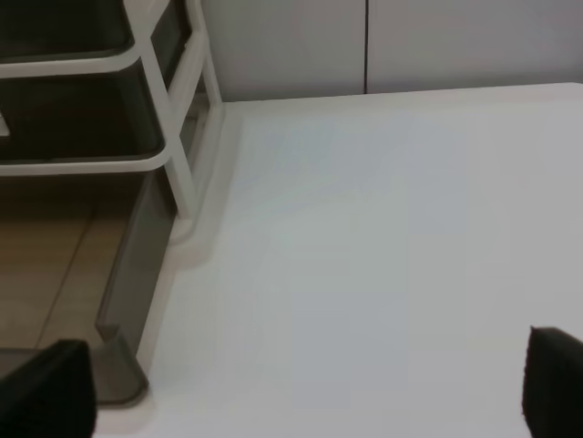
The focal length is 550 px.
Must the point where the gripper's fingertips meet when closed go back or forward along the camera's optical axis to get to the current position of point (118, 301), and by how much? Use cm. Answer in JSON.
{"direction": "forward", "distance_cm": 27.2}

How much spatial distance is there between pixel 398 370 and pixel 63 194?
540 mm

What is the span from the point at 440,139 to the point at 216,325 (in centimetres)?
32.0

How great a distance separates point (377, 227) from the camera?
1.714ft

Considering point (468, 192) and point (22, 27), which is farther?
point (468, 192)

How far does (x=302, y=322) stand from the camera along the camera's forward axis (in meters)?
0.455

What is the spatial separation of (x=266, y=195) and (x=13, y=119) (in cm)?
23.4

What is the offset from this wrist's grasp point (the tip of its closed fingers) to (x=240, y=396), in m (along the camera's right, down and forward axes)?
(-0.042, 0.101, 0.293)

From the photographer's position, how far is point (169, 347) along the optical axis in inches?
17.57

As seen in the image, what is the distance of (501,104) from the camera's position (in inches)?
25.28

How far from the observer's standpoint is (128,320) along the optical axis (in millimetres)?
416

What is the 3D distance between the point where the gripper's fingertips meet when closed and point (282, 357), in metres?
0.325

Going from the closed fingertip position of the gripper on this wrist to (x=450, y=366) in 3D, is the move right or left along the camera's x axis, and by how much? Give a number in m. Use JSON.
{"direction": "right", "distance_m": 0.116}

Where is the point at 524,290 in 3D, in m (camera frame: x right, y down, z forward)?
(0.192, 0.059, 0.465)

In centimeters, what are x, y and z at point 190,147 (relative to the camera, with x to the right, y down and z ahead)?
(-11.0, -7.7, 59.4)

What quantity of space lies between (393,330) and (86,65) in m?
0.303

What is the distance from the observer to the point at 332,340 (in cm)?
44.3

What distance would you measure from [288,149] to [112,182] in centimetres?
18.7

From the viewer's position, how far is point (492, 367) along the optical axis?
419mm

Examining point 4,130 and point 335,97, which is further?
point 335,97

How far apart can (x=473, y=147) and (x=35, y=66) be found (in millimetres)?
424

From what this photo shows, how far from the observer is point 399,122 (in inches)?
24.83

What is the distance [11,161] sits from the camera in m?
0.461

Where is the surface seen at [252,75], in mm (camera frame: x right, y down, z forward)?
(-51, -180, 695)
